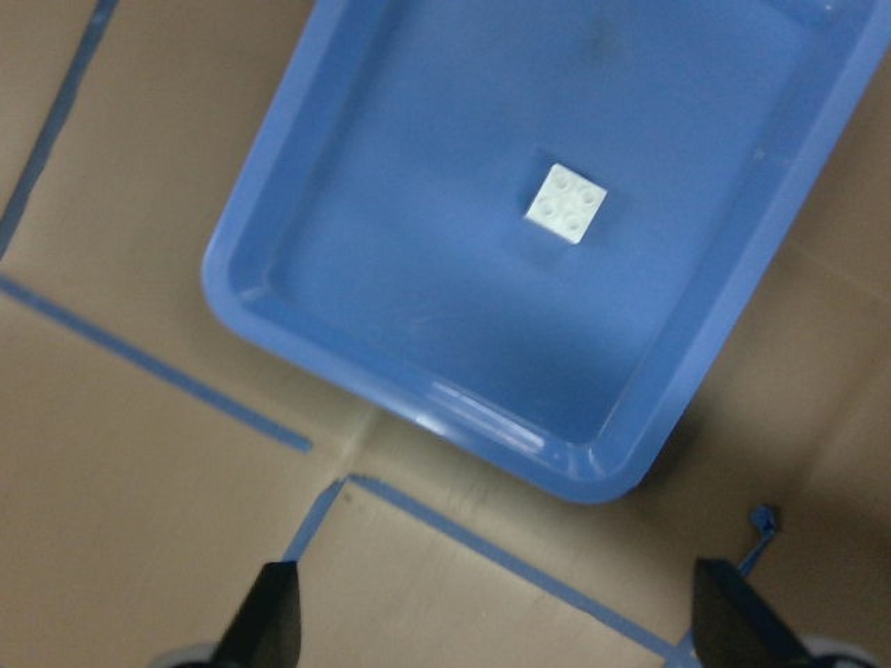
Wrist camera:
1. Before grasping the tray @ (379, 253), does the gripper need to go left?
yes
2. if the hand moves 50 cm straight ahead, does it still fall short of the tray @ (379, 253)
no
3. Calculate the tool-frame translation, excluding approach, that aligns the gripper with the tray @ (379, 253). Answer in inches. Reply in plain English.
In gripper coordinates, pointing the fingers straight at the tray @ (379, 253) calls for a shift of 2.1 in left and 3.3 in up.
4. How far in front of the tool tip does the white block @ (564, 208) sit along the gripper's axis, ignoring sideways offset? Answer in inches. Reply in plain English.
The remaining forward travel before the fingers are even with the white block @ (564, 208) is 9.0 in.
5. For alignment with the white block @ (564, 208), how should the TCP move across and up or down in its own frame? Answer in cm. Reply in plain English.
To line the gripper up with the white block @ (564, 208) in its own frame, it should move 5.5 cm right and 10.9 cm up.
